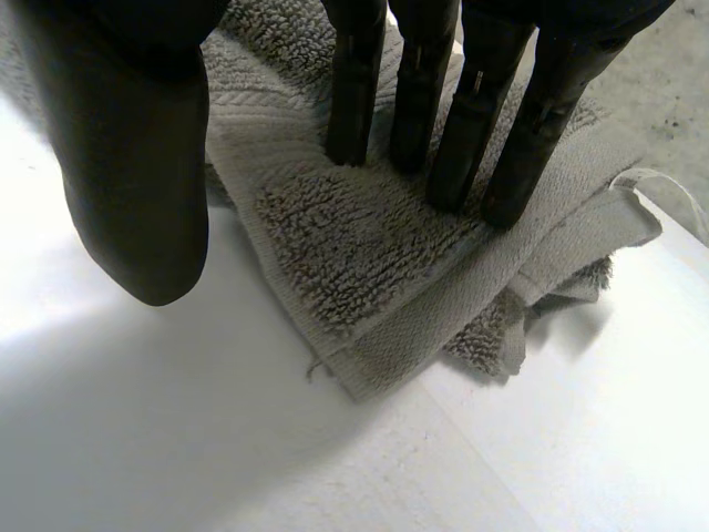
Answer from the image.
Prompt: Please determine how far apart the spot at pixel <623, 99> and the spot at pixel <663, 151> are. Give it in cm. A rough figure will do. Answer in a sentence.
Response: The spot at pixel <623, 99> and the spot at pixel <663, 151> are 8cm apart.

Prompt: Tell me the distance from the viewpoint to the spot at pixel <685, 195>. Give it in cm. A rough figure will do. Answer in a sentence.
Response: The estimated depth of the spot at pixel <685, 195> from the camera is 52cm.

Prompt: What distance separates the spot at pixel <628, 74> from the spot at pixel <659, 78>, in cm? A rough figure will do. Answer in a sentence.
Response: A string stretched from the spot at pixel <628, 74> to the spot at pixel <659, 78> would measure 3cm.

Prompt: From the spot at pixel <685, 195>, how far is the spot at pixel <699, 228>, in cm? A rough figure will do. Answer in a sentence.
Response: The estimated distance from the spot at pixel <699, 228> to the spot at pixel <685, 195> is 4cm.

